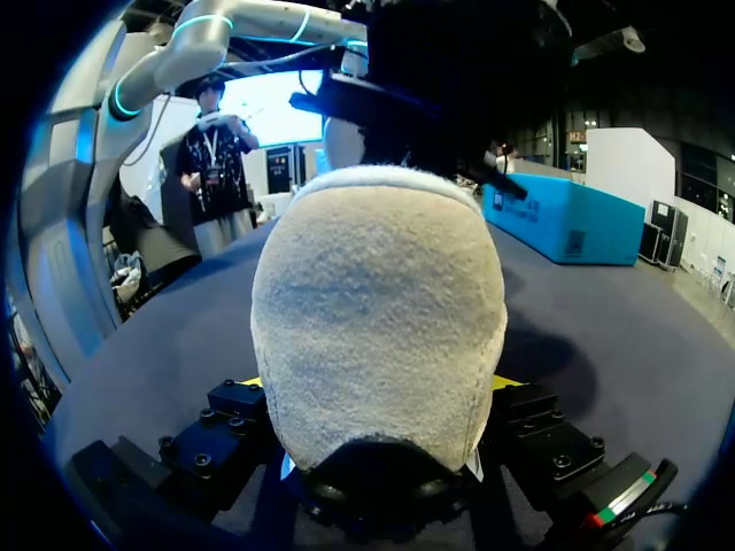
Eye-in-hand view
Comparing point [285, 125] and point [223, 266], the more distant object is point [285, 125].
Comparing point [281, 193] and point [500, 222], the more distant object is point [281, 193].
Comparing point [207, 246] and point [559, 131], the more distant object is point [559, 131].
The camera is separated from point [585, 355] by 14.5 cm.
